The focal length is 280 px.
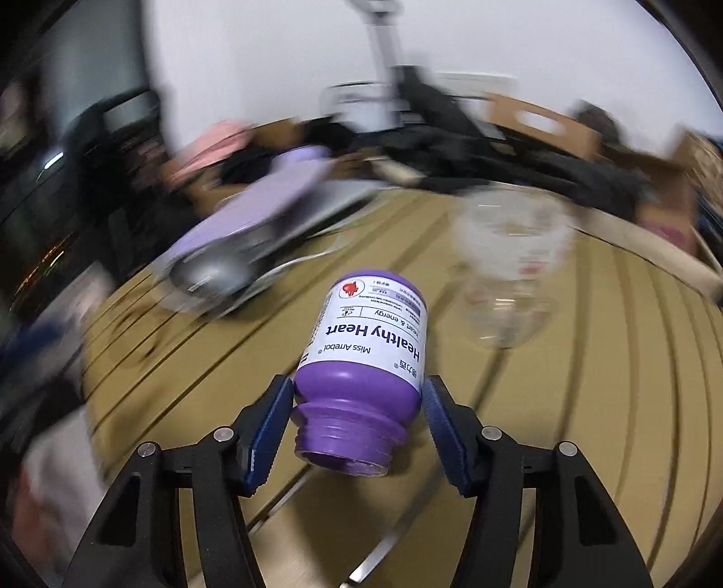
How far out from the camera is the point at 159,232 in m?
0.62

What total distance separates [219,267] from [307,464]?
152mm

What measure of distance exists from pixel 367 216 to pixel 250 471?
1.022 feet

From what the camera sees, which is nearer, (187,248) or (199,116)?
(187,248)

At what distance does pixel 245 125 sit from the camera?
107.3 cm

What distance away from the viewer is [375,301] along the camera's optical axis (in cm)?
12.4

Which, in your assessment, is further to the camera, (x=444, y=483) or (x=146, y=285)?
(x=146, y=285)

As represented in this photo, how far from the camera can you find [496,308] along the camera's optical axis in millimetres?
181

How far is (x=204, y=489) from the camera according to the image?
0.05 meters

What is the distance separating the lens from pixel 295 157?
385mm

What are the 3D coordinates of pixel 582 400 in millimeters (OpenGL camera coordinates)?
(133, -54, -116)

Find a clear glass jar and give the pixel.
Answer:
(511, 272)

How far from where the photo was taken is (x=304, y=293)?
232mm

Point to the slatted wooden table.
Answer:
(610, 407)

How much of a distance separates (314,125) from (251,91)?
37.53 inches

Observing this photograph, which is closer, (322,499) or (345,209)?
(322,499)

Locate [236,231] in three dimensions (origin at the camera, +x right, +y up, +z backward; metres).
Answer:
(-0.105, 0.067, -0.222)

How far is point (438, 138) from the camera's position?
1.476 feet

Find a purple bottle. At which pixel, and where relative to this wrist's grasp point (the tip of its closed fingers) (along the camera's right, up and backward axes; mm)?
[362, 358], offset (1, 18, 27)

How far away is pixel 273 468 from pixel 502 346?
0.498ft
